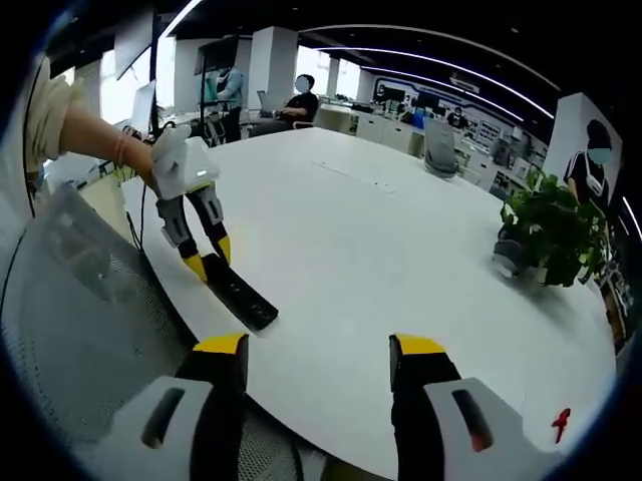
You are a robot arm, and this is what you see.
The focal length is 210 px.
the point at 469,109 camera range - 343.2 cm.
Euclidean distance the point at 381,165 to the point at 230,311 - 74.0 cm.
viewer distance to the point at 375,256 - 37.1 cm.
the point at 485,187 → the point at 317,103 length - 223.6 cm.
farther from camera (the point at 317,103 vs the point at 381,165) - The point at 317,103.
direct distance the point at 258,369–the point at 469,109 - 598.7 cm.
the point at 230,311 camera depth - 25.5 cm.
